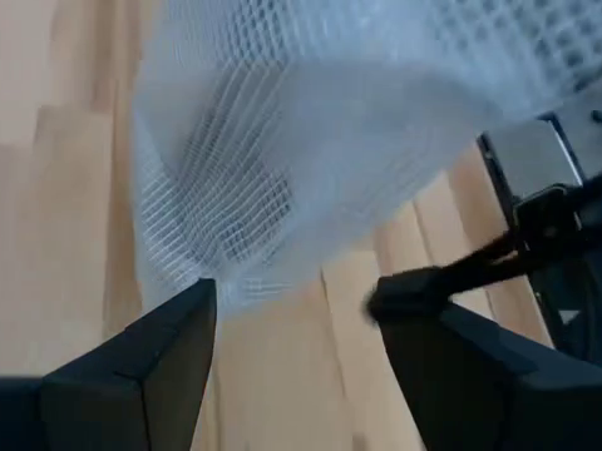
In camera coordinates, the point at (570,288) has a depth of 32.8 cm.
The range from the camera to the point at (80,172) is 23.0 cm.
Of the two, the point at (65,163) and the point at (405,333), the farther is the point at (65,163).
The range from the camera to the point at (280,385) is 22.7 cm.
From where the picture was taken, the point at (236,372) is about 22.0 cm away.
